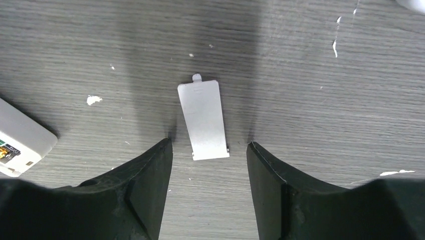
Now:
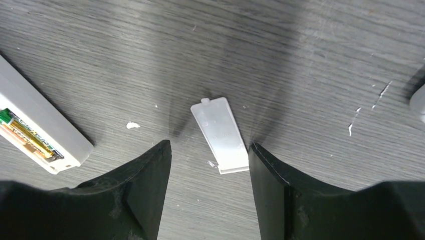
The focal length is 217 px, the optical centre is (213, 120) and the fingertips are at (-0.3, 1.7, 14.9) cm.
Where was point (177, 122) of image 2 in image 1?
[141, 84]
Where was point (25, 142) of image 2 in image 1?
out of view
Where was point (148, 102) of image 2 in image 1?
[102, 64]
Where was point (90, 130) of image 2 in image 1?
[47, 117]
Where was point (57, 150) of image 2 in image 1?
[10, 145]
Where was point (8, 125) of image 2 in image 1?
out of view
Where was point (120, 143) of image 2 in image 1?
[86, 126]
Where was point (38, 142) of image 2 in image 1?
out of view
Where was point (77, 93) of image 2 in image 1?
[18, 71]
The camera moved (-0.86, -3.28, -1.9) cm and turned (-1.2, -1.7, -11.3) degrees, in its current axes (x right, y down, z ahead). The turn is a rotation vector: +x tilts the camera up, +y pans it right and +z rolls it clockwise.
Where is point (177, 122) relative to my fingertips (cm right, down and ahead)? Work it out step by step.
Same point in image 1: (141, 84)
Lens distortion: small
Without the rotation = (141, 84) rotated by (1.2, 1.7, 11.3) degrees = (157, 67)
Shift in y = 67 - 122 = -55 px
Pixels from centre = 67 - 120 = -53 px
Depth = (focal length * move down - pixels from centre * move ahead) / shift = (217 * (-3.28) - (-53) * (-1.9)) / (-55) = (-711.76 - 100.7) / (-55) = -812.46 / (-55) = 14.8 cm
Right of the camera = (x - centre x) * depth / focal length = (177 - 213) * 14.8 / 217 = -2.5 cm
Down from the camera = (y - centre y) * depth / focal length = (122 - 120) * 14.8 / 217 = 0.1 cm
From the fingertips = (right, down, depth) - fingertips = (-2.5, 0.1, 14.8) - (-0.3, 1.7, 14.9) = (-2.2, -1.6, -0.1) cm
Would the fingertips close on that exact spot? maybe
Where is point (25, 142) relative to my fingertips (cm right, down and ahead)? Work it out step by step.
Same point in image 1: out of view, so can't triangulate
Depth by eye ~ 15.0 cm
Right of the camera = (x - centre x) * depth / focal length = (25 - 213) * 15.0 / 217 = -13.0 cm
Down from the camera = (y - centre y) * depth / focal length = (142 - 120) * 15.0 / 217 = 1.5 cm
From the fingertips = (right, down, depth) - fingertips = (-13.0, 1.5, 15.0) - (-0.3, 1.7, 14.9) = (-12.7, -0.2, 0.1) cm
Would the fingertips close on that exact spot? no
